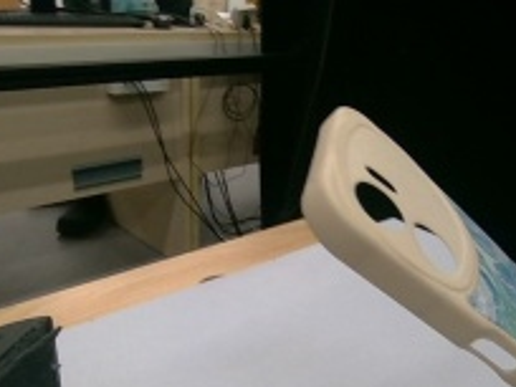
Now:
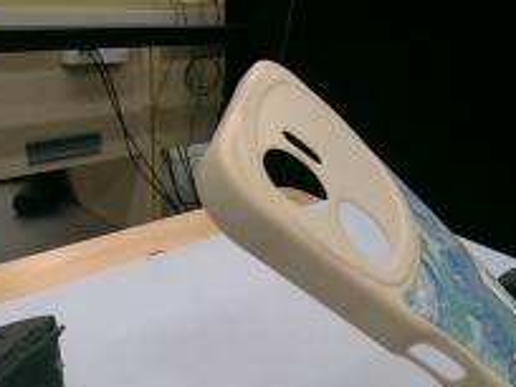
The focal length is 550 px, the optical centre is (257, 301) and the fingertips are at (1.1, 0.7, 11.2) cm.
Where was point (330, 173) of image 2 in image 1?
[404, 200]
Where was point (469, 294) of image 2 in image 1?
out of view
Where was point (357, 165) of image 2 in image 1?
[424, 194]
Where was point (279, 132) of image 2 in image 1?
[363, 168]
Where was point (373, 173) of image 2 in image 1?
[436, 200]
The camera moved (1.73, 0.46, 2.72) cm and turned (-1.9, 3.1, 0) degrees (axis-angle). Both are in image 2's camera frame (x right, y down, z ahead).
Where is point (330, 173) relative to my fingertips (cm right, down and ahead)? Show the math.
Match in image 1: (404, 200)
Lens distortion: small
With the camera's turn undone = (404, 200) rotated by (1.9, -3.1, 0) degrees = (373, 182)
Shift in x = 373 - 330 = 43 px
Pixels from centre = 373 - 257 = 116 px
Depth = (focal length × move right - pixels from centre × move ahead) / shift = (550 × 1.73 - 116 × 2.72) / 43 = (951.5 - 315.52) / 43 = 635.98 / 43 = 14.8 cm
Right of the camera = (x - centre x) × depth / focal length = (330 - 257) × 14.8 / 550 = 2.0 cm
Down from the camera = (y - centre y) × depth / focal length = (173 - 301) × 14.8 / 550 = -3.4 cm
Offset = (right, down, depth) - fingertips = (2.0, -3.4, 14.8) - (1.1, 0.7, 11.2) = (0.9, -4.1, 3.6) cm
Between the fingers? no
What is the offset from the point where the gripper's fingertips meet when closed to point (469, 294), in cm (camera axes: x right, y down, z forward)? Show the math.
Match in image 1: out of view, so can't triangulate
Depth ≈ 14.6 cm
Right of the camera = (x - centre x) × depth / focal length = (469 - 257) × 14.6 / 550 = 5.6 cm
Down from the camera = (y - centre y) × depth / focal length = (294 - 301) × 14.6 / 550 = -0.2 cm
Offset = (right, down, depth) - fingertips = (5.6, -0.2, 14.6) - (1.1, 0.7, 11.2) = (4.5, -0.9, 3.4) cm
Between the fingers? no
